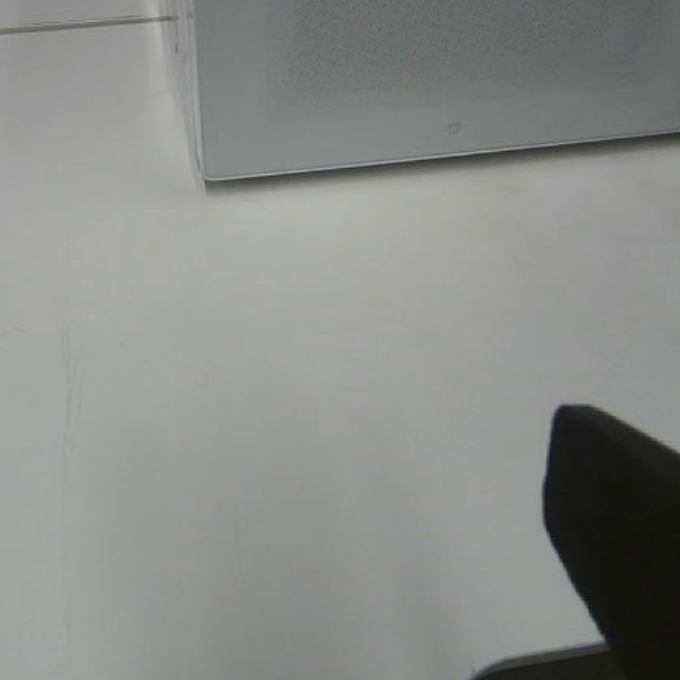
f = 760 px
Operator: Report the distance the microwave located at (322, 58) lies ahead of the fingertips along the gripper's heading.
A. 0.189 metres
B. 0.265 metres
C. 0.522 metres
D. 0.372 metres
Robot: D
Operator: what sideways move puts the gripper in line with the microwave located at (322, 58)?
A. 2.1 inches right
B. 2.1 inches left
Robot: A
